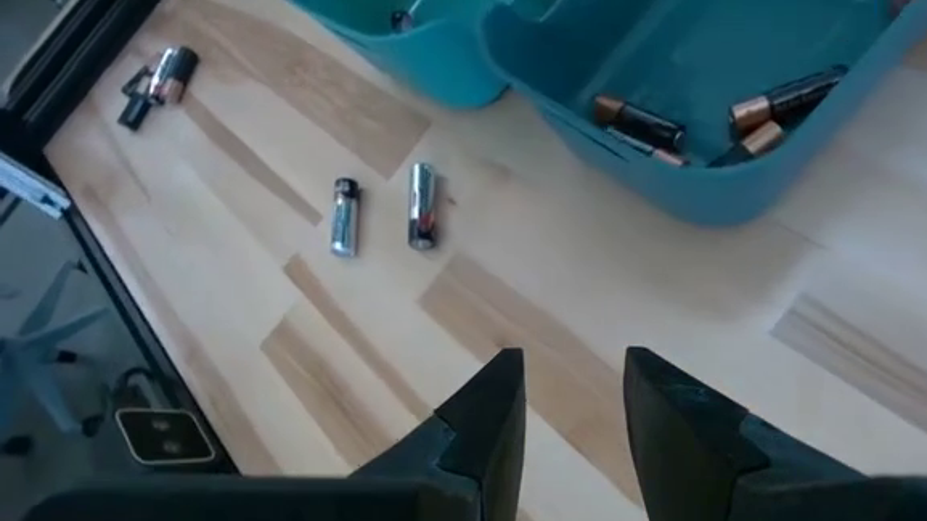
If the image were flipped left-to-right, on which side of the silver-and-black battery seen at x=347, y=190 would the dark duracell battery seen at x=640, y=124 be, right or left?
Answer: Left
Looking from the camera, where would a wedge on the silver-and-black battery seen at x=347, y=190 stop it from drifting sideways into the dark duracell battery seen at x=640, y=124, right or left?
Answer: Right
